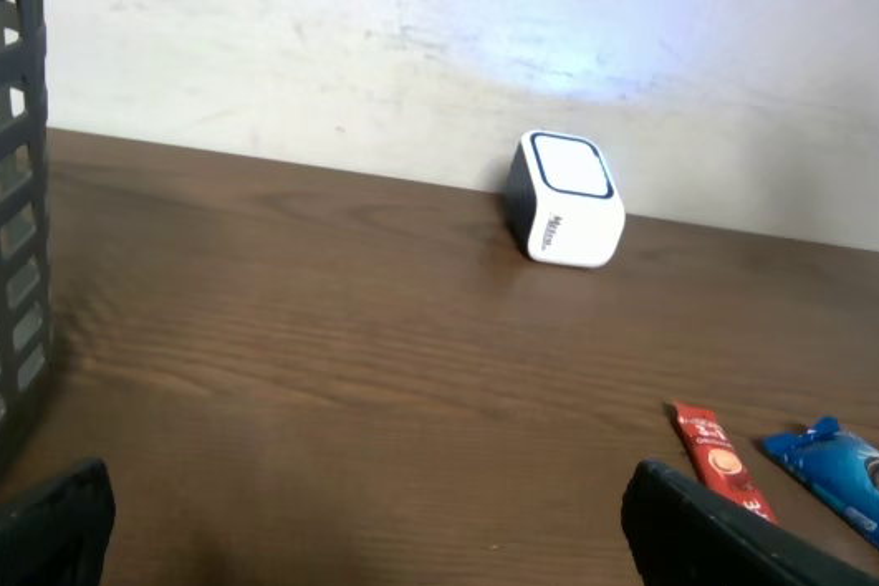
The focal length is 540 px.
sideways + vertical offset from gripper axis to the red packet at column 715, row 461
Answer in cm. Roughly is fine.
21 cm to the right; 15 cm down.
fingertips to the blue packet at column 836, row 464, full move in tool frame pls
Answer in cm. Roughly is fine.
28 cm to the right; 15 cm down; 17 cm forward.
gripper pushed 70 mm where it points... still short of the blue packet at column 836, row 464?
Yes.
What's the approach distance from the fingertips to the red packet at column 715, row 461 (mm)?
171 mm.
